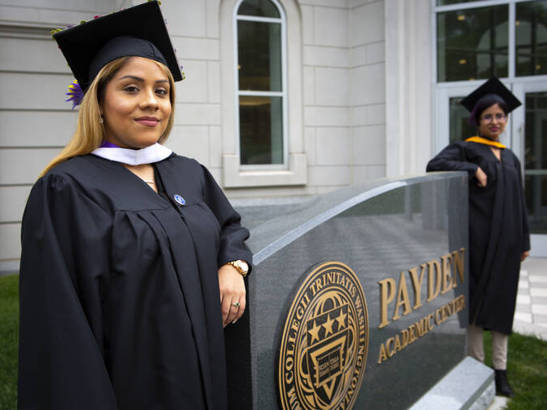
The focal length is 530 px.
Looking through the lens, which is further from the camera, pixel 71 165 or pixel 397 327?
pixel 397 327

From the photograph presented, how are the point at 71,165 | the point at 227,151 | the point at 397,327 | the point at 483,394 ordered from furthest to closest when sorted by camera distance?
the point at 227,151 → the point at 483,394 → the point at 397,327 → the point at 71,165

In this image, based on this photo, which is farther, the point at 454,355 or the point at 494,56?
the point at 494,56

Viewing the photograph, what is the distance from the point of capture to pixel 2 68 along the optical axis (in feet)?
22.8

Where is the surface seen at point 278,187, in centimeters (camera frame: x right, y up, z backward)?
(7, 25, -749)

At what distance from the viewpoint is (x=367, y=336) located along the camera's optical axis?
2533mm

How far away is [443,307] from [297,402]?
1601mm

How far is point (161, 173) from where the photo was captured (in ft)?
5.78

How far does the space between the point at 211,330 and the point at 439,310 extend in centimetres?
205

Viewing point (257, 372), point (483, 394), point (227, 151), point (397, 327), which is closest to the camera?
point (257, 372)

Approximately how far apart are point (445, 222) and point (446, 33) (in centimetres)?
576

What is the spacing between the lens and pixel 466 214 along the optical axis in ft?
12.2

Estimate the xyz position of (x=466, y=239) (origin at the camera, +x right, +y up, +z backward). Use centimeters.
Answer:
(137, -24, -372)

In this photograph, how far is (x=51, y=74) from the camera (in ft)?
23.5

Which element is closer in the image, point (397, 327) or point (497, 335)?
point (397, 327)

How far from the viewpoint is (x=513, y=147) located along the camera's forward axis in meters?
8.05

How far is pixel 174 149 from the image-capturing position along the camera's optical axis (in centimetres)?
692

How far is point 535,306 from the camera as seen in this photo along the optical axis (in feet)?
18.8

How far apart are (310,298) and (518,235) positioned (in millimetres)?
2220

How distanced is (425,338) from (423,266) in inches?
17.4

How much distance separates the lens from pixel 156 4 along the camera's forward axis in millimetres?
1676

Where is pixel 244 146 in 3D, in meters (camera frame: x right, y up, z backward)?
(-0.40, 0.83, -7.47)

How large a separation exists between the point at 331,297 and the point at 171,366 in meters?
0.89
